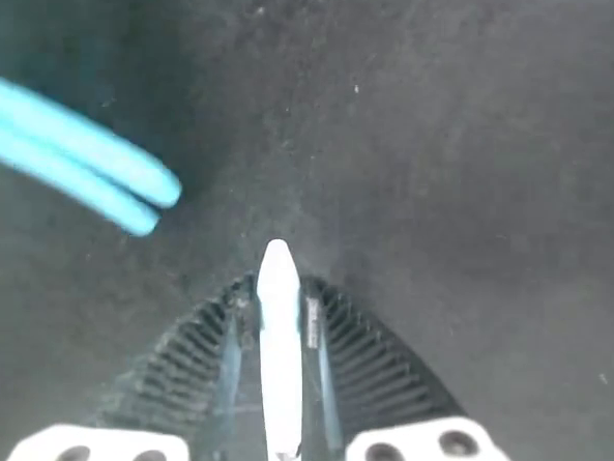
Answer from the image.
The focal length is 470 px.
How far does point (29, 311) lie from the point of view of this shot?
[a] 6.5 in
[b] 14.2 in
a
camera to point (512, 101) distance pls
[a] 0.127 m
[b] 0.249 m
a
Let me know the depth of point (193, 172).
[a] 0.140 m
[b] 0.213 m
a
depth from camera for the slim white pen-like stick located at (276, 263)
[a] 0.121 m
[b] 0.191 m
a
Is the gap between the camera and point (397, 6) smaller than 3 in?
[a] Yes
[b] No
b
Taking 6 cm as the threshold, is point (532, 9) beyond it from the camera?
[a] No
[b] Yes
b
